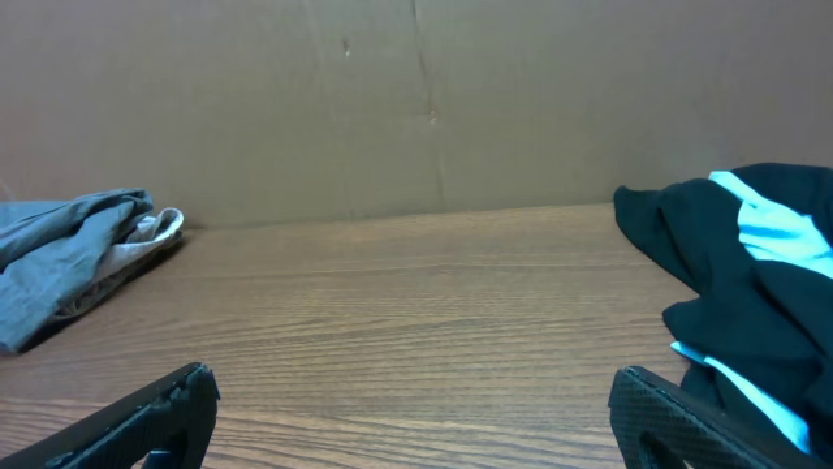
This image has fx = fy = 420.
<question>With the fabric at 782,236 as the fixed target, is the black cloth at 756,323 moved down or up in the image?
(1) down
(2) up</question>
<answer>(2)</answer>
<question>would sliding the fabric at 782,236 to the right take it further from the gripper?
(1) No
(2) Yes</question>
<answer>(2)</answer>
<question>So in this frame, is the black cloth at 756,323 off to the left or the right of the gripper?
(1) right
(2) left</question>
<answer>(1)</answer>
